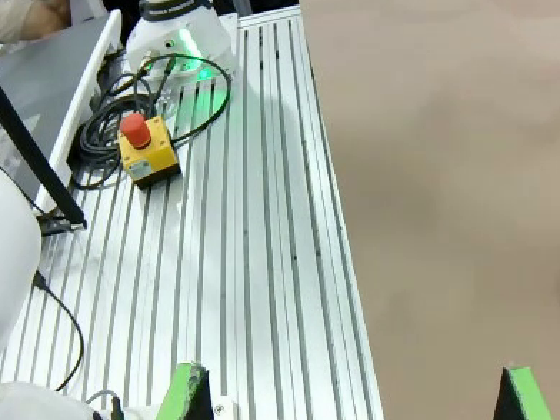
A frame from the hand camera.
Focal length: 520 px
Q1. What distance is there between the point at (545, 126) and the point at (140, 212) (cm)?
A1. ~54.8cm

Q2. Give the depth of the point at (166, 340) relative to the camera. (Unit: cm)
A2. ~58.5cm

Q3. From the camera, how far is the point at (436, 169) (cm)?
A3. ~46.0cm

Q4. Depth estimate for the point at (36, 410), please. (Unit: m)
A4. ~0.268m

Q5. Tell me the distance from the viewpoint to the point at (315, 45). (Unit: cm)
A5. ~64.6cm

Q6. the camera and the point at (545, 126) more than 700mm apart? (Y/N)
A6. N

